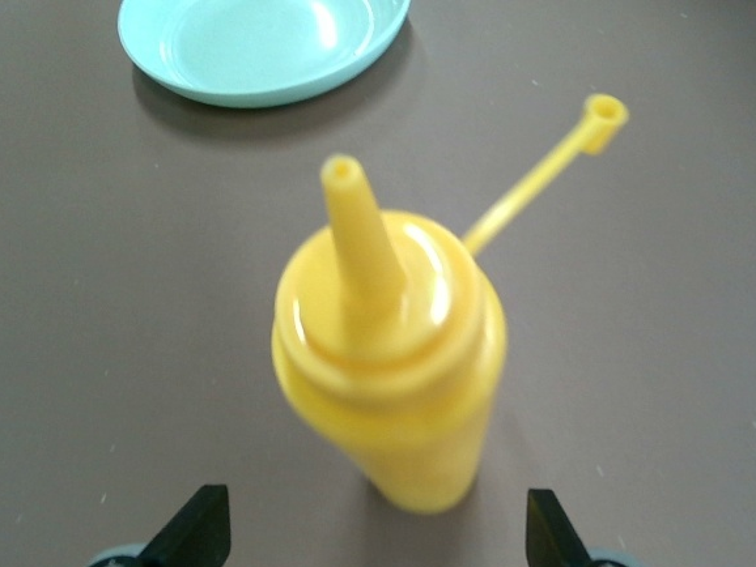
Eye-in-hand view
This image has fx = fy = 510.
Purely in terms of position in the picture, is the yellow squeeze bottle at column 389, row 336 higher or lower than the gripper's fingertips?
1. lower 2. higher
2
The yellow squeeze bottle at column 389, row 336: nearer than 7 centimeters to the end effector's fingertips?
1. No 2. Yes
1
